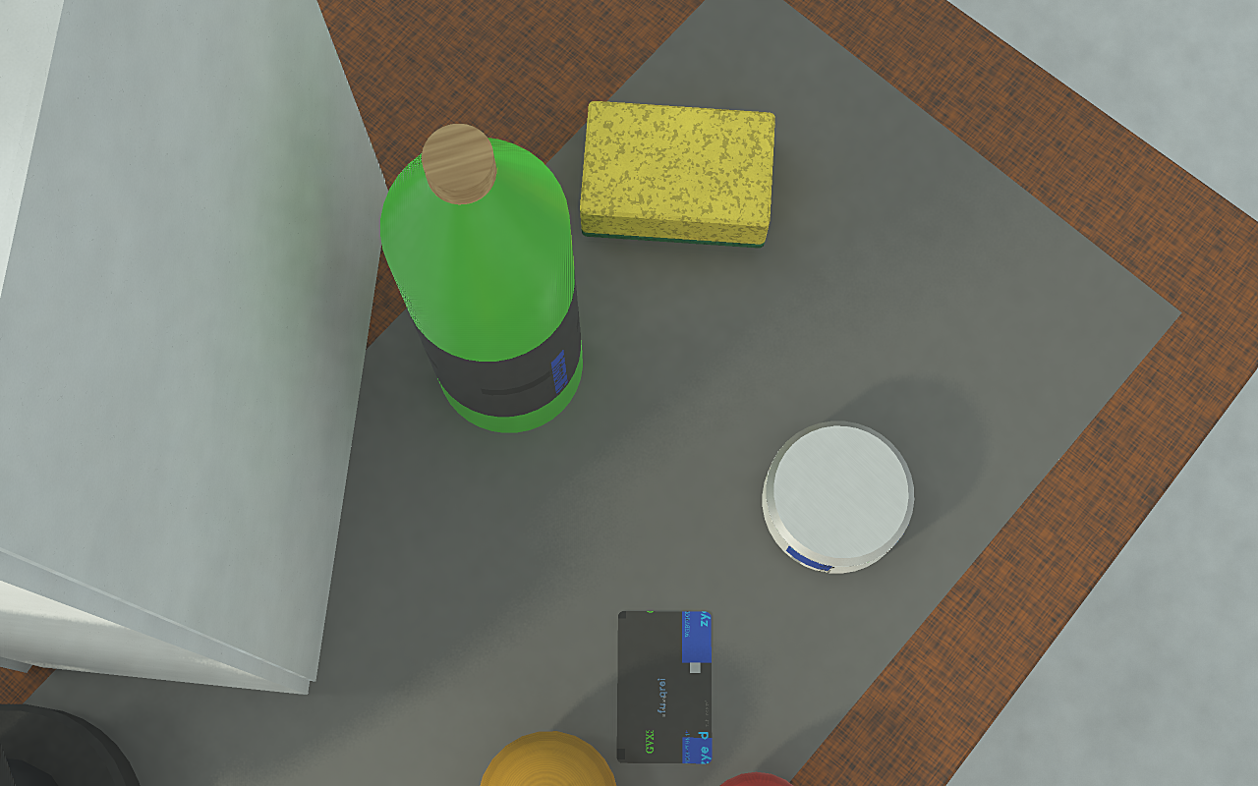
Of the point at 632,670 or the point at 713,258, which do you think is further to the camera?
the point at 713,258

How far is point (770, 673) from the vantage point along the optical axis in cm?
91.2

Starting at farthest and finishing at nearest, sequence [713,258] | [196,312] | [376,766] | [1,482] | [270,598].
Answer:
1. [713,258]
2. [376,766]
3. [270,598]
4. [196,312]
5. [1,482]

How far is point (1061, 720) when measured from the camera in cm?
152.6

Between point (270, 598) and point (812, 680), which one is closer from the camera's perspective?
point (270, 598)

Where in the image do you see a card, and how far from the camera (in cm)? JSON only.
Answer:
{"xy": [664, 687], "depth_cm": 90.9}

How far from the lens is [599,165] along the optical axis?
37.34 inches

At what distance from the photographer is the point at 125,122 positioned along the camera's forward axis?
1.694 ft

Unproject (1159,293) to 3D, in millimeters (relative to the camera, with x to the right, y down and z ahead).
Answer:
(325, -61, 972)

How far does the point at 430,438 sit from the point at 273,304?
0.760 feet

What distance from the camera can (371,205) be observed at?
36.87 inches

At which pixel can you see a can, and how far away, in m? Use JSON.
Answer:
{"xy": [837, 496], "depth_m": 0.903}

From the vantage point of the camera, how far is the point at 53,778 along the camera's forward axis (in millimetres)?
862

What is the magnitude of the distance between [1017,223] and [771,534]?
252mm

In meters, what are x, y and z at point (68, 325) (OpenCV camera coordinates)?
(-0.172, -0.021, 0.485)

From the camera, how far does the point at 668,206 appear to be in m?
0.94

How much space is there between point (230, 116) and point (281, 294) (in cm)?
12.7

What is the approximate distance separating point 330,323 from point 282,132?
0.16 metres

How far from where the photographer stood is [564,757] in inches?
32.98
